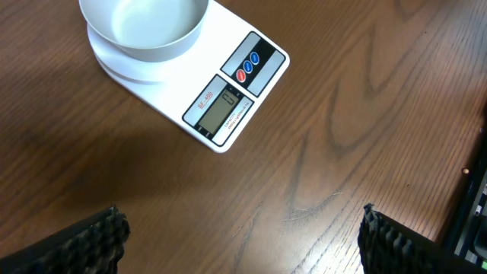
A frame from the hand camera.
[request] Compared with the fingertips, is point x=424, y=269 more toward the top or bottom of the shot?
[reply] bottom
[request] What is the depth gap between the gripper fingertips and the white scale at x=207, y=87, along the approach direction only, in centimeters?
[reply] 20.6 cm
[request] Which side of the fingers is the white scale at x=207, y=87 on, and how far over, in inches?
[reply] 1.7 in left
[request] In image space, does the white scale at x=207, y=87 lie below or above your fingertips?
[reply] above
